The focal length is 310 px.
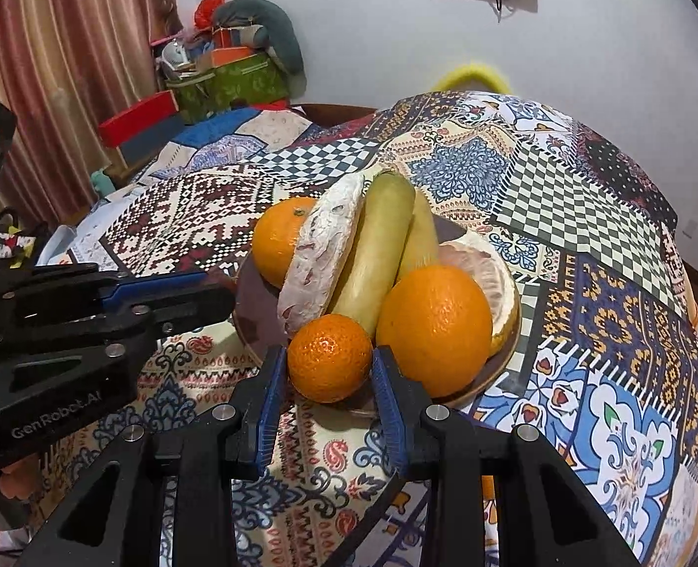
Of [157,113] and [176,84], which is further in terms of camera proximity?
[176,84]

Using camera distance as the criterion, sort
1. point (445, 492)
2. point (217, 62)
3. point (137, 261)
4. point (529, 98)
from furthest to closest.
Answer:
point (217, 62), point (529, 98), point (137, 261), point (445, 492)

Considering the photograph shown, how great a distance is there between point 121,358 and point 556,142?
520 mm

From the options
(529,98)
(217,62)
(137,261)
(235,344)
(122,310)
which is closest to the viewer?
(122,310)

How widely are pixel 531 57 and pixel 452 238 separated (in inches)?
46.67

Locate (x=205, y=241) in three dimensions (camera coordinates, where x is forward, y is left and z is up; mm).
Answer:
(234, 119, 35)

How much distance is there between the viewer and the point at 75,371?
0.056m

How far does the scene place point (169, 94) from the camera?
0.775 meters

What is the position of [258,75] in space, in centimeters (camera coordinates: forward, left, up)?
(122.3, 43.0, 103.6)

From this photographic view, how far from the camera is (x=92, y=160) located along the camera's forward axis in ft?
3.694

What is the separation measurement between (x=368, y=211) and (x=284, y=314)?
3.07 inches

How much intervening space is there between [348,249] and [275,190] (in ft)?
0.579

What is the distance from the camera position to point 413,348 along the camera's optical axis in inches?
4.94

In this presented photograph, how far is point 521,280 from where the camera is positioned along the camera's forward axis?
21.9 centimetres

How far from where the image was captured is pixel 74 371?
0.181ft

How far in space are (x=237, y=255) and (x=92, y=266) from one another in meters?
0.118

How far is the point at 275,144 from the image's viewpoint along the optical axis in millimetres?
786

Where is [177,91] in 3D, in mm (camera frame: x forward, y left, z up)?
(1200, 888, 1023)

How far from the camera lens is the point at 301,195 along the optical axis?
0.287 meters

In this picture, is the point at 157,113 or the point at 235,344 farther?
the point at 157,113

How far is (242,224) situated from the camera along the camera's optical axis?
0.817ft

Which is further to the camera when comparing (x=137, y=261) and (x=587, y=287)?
(x=137, y=261)

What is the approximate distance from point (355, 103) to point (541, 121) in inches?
48.06
